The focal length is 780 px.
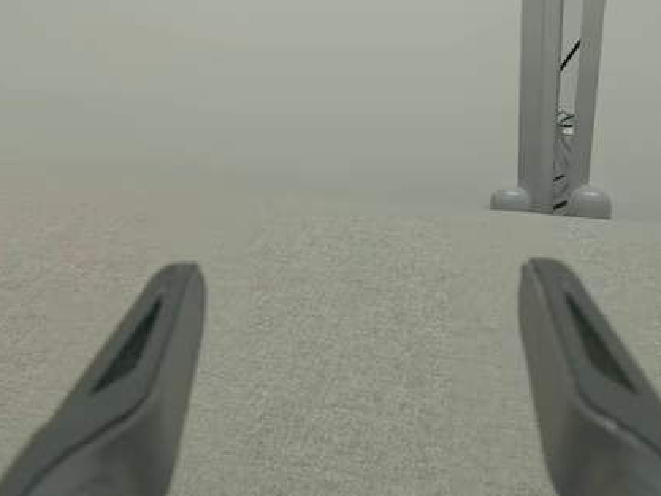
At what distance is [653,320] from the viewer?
1.128ft

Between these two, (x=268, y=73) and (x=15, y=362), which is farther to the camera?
(x=268, y=73)

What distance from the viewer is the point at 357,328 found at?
0.354m

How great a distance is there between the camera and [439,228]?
451mm

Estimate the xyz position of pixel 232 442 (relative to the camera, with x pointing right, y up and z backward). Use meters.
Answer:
(-0.037, -0.072, -0.295)

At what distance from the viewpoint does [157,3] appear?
2.495ft

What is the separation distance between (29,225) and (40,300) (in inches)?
4.09

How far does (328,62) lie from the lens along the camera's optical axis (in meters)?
0.739

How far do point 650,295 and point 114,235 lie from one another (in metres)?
0.296

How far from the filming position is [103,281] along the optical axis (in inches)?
16.18

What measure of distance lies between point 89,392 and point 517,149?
0.684 metres

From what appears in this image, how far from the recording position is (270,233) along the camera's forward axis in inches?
17.65

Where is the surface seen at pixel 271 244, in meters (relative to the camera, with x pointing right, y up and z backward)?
(-0.033, 0.002, -0.436)

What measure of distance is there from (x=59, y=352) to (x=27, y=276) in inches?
3.34

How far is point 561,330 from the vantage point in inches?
3.60

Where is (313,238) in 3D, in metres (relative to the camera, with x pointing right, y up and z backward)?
(-0.010, 0.006, -0.441)

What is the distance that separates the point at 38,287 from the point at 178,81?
431 millimetres

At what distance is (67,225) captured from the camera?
0.481 meters

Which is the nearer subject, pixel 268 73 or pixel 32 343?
pixel 32 343

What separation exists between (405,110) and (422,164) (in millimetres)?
58
